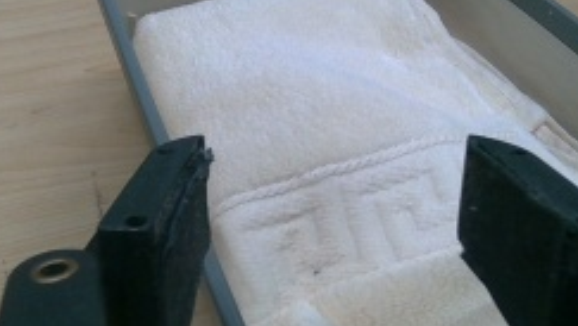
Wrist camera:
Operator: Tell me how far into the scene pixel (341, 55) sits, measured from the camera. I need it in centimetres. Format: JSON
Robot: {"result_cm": 24.1}
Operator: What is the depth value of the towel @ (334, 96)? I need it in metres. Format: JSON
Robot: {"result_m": 0.214}
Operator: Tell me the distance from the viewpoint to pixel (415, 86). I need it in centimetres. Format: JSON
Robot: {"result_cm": 23.6}
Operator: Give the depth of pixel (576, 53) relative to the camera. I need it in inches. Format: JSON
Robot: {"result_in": 9.0}
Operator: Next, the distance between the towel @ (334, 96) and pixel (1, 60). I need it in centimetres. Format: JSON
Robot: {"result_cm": 21.5}
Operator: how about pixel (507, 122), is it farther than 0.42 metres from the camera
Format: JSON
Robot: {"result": false}
